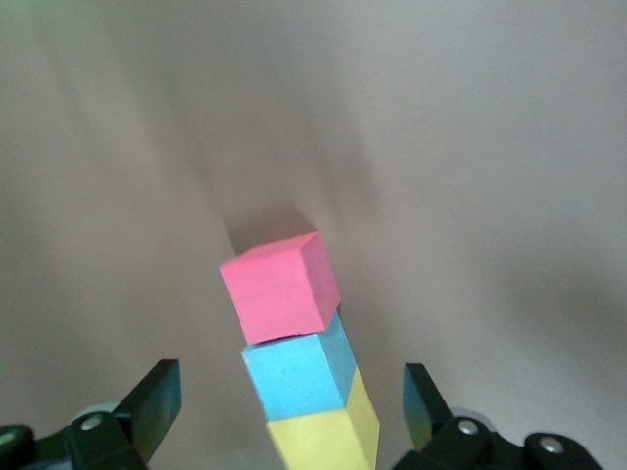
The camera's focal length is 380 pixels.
depth of pixel (578,185) (metres) = 0.253
pixel (204,232) camera depth (metres) = 0.328
pixel (204,232) ↔ pixel (578,185) distance (metres) = 0.285
distance from camera to pixel (409,58) (metres) = 0.260
pixel (83,58) distance from viewpoint (metres) = 0.319
pixel (236,173) depth from viewpoint (metres) = 0.309
